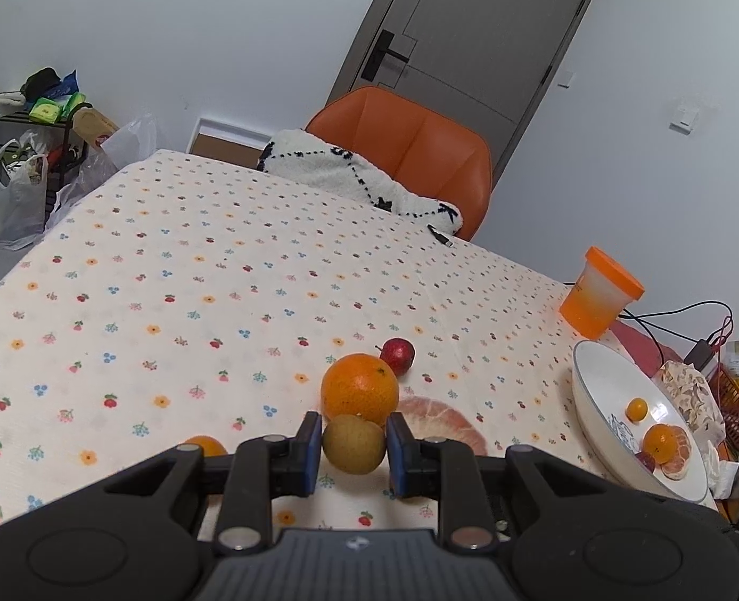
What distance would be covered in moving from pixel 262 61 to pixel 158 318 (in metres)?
1.527

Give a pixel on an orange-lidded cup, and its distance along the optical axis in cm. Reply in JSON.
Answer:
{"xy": [600, 303], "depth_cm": 47.3}

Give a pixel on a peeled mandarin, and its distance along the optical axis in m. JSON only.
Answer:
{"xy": [666, 444], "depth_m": 0.280}

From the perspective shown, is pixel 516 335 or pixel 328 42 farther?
pixel 328 42

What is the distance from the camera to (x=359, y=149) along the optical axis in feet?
3.052

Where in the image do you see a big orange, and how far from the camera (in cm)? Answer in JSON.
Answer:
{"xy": [359, 388], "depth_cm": 18.7}

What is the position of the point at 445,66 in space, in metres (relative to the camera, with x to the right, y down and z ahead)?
(0.329, -1.003, 1.463)

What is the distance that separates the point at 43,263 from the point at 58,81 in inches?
63.64

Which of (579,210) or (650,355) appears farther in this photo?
(579,210)

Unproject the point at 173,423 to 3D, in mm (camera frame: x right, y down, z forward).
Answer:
(-89, 55, 159)

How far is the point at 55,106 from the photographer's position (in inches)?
41.63

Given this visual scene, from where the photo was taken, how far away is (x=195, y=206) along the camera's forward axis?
331 millimetres

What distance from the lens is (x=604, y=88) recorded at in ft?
3.971

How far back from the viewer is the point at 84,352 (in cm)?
16.2

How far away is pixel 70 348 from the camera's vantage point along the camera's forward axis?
0.159 m

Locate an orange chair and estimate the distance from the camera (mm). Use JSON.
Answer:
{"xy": [413, 138], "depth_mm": 941}

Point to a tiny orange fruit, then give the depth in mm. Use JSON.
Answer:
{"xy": [637, 409], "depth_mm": 333}

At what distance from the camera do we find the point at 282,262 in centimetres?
31.4

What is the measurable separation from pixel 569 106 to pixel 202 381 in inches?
69.48

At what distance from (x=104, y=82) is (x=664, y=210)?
6.912ft

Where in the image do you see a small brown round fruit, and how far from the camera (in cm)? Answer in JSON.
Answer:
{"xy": [355, 435], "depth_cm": 13.3}

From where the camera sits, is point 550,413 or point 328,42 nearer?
point 550,413

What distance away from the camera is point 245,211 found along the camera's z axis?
1.186 feet
